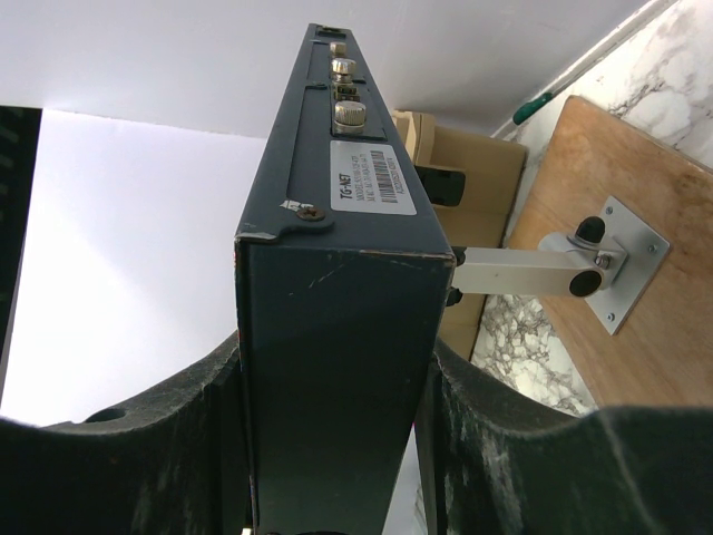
Which sits further from the lens, the spot at (695,172) or the spot at (593,151)? Answer in a sentence.
Between the spot at (593,151) and the spot at (695,172), the one lying at greater depth is the spot at (593,151).
I wonder if the spot at (228,176) is further away from the camera than the spot at (653,265). Write 1 for yes and 0 for no.
1
I want to know how far the spot at (574,180) is from the camera. (in centimeters) A rough figure will do. Answer in a sentence.
The distance from the camera to the spot at (574,180) is 51 cm.
How far does the spot at (465,290) lie from the point of view of this shot (centimeters)? A rough figure will do. Answer in a sentence.
The estimated depth of the spot at (465,290) from the camera is 37 cm.
